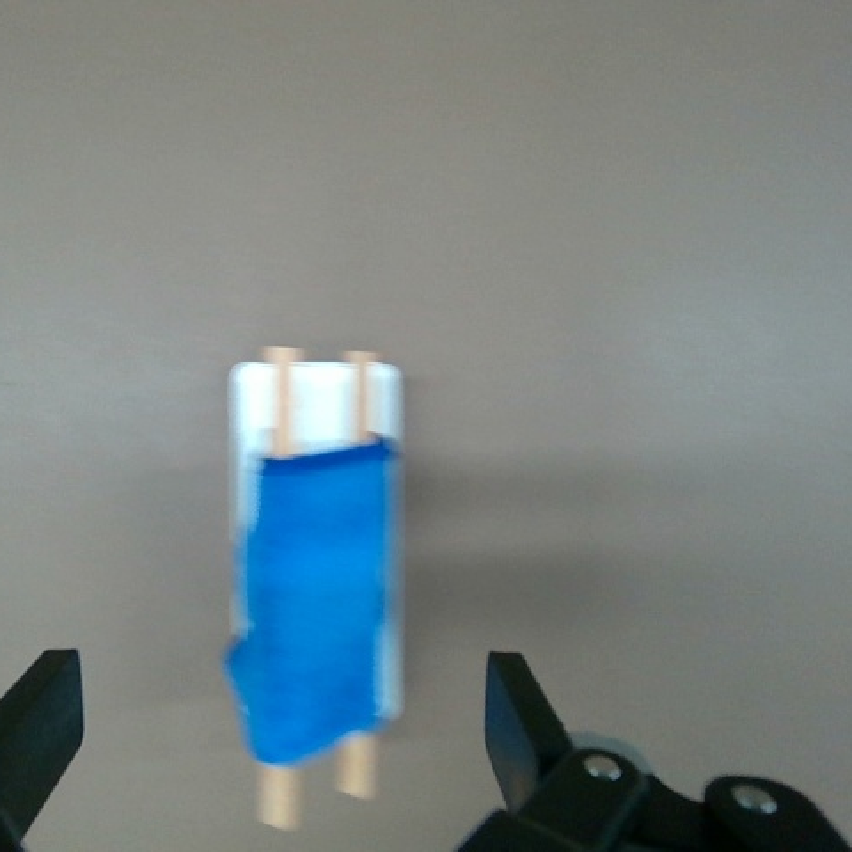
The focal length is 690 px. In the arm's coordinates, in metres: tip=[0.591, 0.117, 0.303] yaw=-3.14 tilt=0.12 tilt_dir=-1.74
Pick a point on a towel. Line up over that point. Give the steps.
Towel: at (316, 595)
Where the gripper would land: (299, 572)
Gap right in the picture ≈ 0.009 m
Gap up in the picture ≈ -0.012 m
Picture right, in the arm's axes = (cos(yaw), sin(yaw)) = (cos(-3.14), sin(-3.14)) = (-1.000, -0.002)
Picture up, in the arm's axes = (-sin(yaw), cos(yaw)) = (0.002, -1.000)
Move = gap right × picture right + gap up × picture up = 0.009 × (-1.000, -0.002) + (-0.012) × (0.002, -1.000) = (-0.009, 0.012) m
Target = tip + move = (0.591, 0.117) + (-0.009, 0.012) = (0.582, 0.129) m
Length of the move = √((-0.009)² + 0.012²) = 0.015 m
Lined up before moving (within 0.02 m)? 0.015 < 0.02, so yes
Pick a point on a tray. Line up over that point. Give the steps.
Tray: at (313, 384)
Where the gripper would land: (299, 572)
Gap right in the picture ≈ 0.008 m
Gap up in the picture ≈ 0.101 m
Picture right, in the arm's axes = (cos(yaw), sin(yaw)) = (cos(-3.14), sin(-3.14)) = (-1.000, -0.002)
Picture up, in the arm's axes = (-sin(yaw), cos(yaw)) = (0.002, -1.000)
Move = gap right × picture right + gap up × picture up = 0.008 × (-1.000, -0.002) + 0.101 × (0.002, -1.000) = (-0.008, -0.101) m
Target = tip + move = (0.591, 0.117) + (-0.008, -0.101) = (0.583, 0.016) m
Length of the move = √((-0.008)² + (-0.101)²) = 0.101 m
Lined up before moving (within 0.02 m)? 0.101 ≥ 0.02, so no
